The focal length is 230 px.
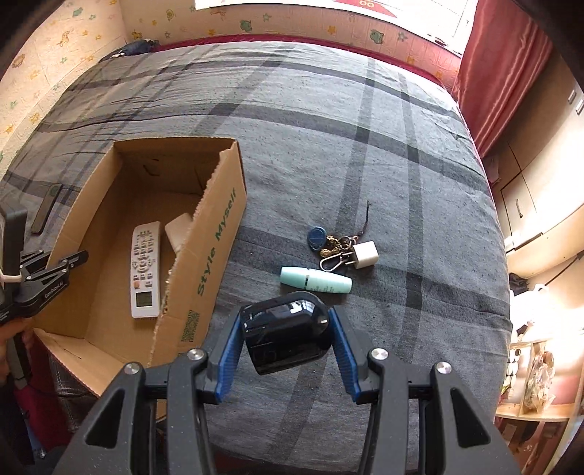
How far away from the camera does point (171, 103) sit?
1.467 feet

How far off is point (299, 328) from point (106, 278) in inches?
13.28

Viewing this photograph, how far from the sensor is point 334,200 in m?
0.332

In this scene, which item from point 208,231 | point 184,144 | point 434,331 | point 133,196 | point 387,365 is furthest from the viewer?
point 133,196

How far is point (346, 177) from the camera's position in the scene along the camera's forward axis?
1.153 feet

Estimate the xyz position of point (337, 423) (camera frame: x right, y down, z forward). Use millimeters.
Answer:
(59, 207, 212)

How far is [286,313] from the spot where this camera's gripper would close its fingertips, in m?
0.030

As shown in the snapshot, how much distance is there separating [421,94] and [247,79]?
1.829 feet

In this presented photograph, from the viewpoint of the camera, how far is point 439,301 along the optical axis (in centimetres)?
27.3

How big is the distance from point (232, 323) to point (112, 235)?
0.333 metres

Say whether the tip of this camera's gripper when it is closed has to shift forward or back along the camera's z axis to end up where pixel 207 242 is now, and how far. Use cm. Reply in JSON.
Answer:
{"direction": "forward", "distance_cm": 7.9}

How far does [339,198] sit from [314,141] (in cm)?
13.8

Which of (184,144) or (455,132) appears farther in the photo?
(455,132)

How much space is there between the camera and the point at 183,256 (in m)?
0.168

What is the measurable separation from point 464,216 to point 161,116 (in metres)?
0.727

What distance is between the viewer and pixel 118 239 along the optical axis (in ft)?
0.957

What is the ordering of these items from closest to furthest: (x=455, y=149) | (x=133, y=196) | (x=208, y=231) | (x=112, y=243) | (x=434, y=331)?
1. (x=208, y=231)
2. (x=434, y=331)
3. (x=112, y=243)
4. (x=133, y=196)
5. (x=455, y=149)

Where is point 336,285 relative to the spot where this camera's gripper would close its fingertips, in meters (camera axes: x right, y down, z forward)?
(0.057, 0.002, 0.136)

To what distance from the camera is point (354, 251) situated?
0.932 ft

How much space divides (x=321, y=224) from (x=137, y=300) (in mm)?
277

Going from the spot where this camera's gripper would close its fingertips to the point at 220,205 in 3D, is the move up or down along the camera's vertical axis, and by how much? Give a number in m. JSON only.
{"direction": "up", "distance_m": 0.086}

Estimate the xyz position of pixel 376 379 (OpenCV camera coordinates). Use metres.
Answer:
(0.031, 0.045, 0.066)

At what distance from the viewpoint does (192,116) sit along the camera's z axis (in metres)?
0.411

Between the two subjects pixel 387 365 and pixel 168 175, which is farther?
pixel 168 175

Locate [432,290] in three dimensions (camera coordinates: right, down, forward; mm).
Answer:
(213, 54, 279)

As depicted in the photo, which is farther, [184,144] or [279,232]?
[279,232]

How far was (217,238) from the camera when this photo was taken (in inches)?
9.27
